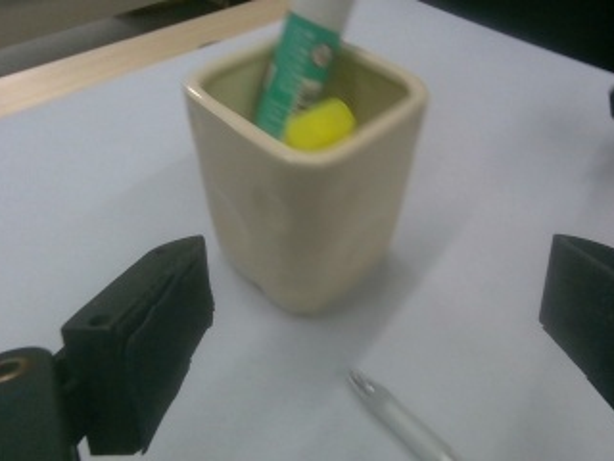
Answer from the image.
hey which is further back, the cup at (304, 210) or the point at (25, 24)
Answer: The point at (25, 24)
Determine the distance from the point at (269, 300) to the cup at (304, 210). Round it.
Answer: 3 in
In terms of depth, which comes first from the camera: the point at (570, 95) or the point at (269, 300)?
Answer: The point at (269, 300)
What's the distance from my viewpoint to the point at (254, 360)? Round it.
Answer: 8 in
